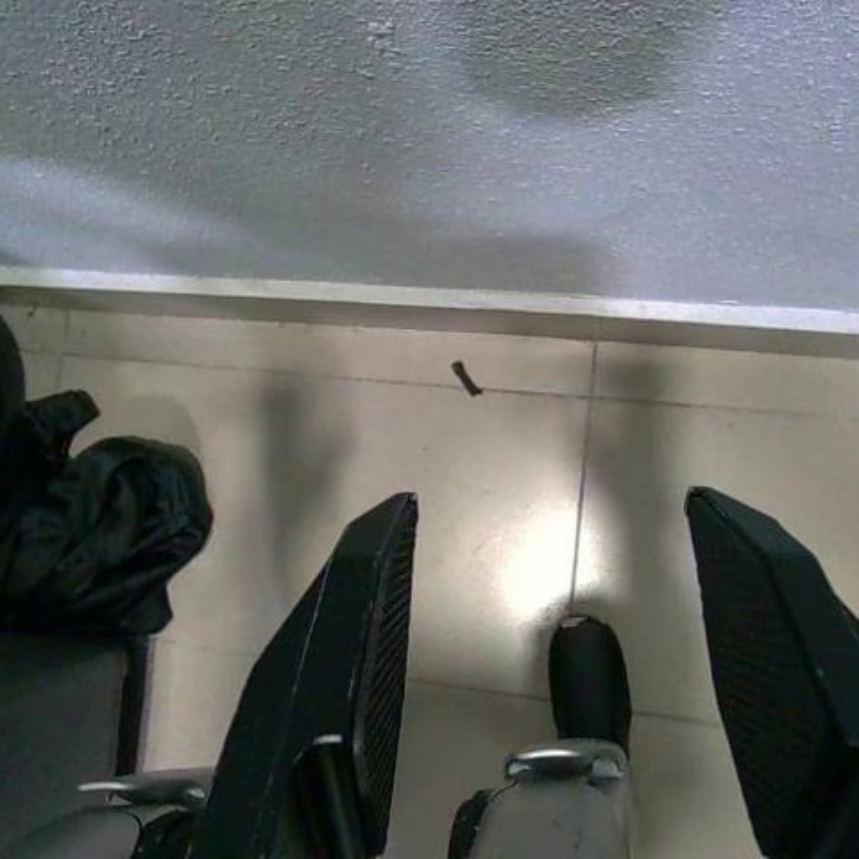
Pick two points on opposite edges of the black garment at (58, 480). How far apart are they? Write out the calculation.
Physical span: about 24.2 cm
Edge pixels: (58, 396), (58, 630)
Span in pixels = 630 - 396 = 234 px
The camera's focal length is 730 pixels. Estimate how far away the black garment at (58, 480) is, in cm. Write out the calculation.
Depth = focal length * physical span / span in pixels = 730 * 24.2 / 234 = 75.5 cm
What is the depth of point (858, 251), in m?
0.431
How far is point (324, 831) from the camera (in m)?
0.072
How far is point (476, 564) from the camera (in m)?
0.697
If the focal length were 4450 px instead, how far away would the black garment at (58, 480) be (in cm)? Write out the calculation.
Depth = focal length * physical span / span in pixels = 4450 * 24.2 / 234 = 460.2 cm
